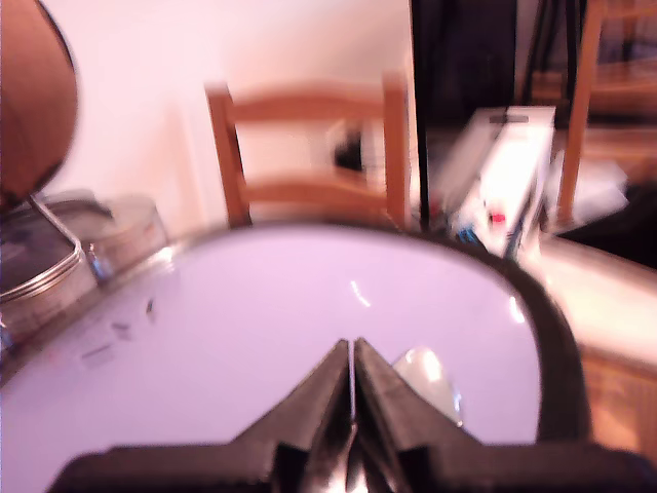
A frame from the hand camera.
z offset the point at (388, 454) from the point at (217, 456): 1.0 inches
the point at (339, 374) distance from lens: 4.2 inches
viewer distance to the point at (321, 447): 3.3 inches
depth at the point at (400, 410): 3.5 inches
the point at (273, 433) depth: 3.2 inches
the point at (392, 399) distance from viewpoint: 3.7 inches
